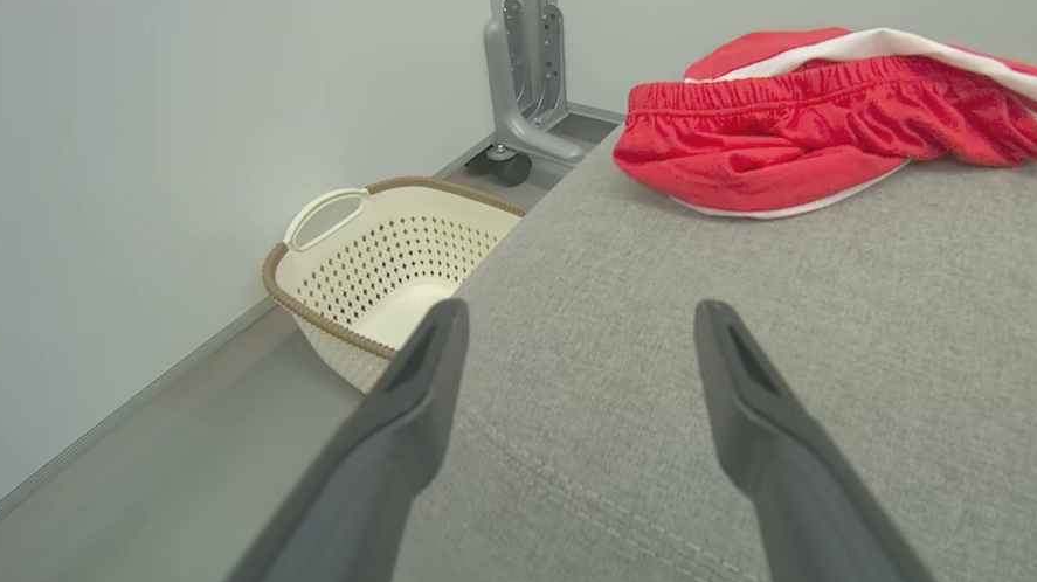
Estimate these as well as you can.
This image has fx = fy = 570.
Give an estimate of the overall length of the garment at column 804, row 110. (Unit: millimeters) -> 210 mm
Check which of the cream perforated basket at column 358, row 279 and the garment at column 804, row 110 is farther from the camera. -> the cream perforated basket
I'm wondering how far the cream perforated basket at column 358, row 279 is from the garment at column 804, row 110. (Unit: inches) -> 21.0 in
